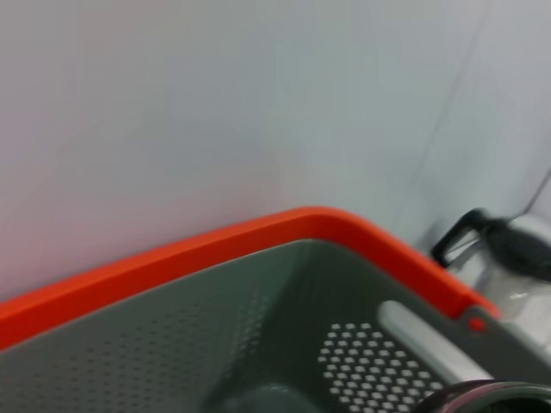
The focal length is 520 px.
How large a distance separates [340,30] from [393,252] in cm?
14.4

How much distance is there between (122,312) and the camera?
0.976 ft

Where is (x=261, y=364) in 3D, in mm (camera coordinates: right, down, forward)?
(-7, 128, 437)

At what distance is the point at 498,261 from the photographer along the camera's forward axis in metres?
0.52

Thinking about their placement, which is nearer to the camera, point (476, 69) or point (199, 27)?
point (199, 27)

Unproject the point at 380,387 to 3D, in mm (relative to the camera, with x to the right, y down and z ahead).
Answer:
(83, 132, 392)

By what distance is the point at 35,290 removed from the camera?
259 millimetres

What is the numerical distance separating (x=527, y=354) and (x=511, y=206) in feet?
1.60

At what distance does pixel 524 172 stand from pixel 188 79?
571 mm

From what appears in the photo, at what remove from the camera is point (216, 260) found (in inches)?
12.83

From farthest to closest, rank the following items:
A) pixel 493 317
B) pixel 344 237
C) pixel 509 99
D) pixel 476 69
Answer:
pixel 509 99
pixel 476 69
pixel 344 237
pixel 493 317

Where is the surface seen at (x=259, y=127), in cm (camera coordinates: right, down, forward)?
(-0.6, -5.0, 31.7)

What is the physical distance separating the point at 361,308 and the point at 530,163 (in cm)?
43.2

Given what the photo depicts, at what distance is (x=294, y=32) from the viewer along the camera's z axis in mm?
289

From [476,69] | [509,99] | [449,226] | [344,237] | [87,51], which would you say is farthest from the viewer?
[449,226]

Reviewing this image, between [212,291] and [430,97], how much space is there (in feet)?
0.75

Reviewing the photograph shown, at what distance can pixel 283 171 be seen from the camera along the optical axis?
35.9 centimetres

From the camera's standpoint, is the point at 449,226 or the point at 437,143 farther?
the point at 449,226

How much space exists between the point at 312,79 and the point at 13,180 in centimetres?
17.7

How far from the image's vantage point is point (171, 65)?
254 mm

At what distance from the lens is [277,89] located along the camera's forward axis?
30.7cm

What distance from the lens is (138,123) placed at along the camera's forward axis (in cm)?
26.2

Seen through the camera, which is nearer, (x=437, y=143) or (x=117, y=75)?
(x=117, y=75)
